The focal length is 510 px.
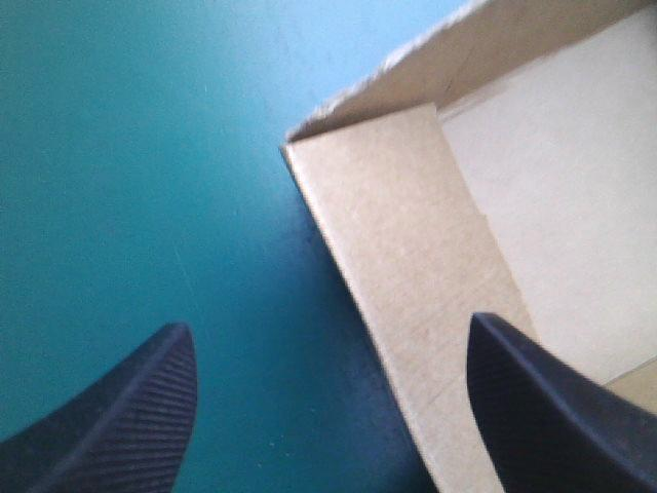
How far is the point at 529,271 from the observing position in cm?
29.1

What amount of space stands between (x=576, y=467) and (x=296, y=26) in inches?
11.07

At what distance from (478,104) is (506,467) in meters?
0.235

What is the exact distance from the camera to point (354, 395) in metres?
0.292

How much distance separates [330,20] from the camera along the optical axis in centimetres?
30.4

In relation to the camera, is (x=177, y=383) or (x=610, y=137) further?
(x=610, y=137)

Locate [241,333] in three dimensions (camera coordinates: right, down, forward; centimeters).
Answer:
(-4.8, 6.5, 29.5)

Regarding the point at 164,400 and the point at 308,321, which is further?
the point at 308,321

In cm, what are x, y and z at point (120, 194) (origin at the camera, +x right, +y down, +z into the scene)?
(-12.0, -1.6, 30.1)

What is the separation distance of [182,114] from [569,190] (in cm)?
22.9

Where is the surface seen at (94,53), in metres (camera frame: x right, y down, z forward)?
(-0.136, -0.099, 0.304)

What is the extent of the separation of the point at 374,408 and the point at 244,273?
0.107 metres

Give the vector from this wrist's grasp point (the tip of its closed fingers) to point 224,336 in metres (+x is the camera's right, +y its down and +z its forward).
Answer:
(-0.060, 0.035, 0.175)

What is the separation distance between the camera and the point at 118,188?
301mm

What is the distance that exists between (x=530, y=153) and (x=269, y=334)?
18.3 cm

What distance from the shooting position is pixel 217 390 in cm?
29.3

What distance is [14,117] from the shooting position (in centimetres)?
30.4

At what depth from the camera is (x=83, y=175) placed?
0.988 ft

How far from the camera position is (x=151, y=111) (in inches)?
11.93

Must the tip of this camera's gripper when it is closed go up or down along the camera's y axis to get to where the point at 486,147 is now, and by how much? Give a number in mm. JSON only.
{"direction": "up", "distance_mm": 74}

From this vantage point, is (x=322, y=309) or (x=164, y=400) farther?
(x=322, y=309)

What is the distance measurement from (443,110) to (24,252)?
259mm

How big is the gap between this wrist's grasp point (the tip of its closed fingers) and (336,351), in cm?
17.9

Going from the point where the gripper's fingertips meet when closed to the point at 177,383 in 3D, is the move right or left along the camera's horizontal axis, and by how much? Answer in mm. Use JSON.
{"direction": "left", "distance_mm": 32}

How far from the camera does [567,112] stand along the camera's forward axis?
0.966ft
